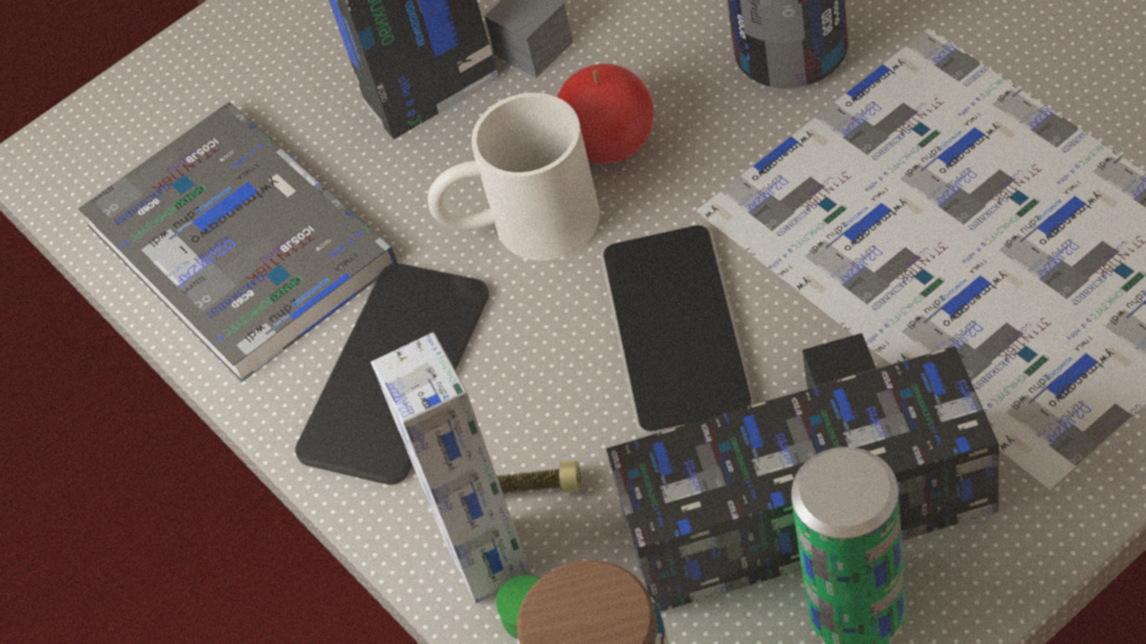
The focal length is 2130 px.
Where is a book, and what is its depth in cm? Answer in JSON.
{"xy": [237, 240], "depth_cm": 137.5}
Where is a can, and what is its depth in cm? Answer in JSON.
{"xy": [850, 546], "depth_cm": 105.8}
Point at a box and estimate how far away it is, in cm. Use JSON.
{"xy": [452, 464], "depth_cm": 110.4}
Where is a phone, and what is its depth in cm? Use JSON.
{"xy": [352, 387], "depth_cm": 130.5}
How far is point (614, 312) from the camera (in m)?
1.31
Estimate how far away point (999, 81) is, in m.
1.38
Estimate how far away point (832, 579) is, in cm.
108.9
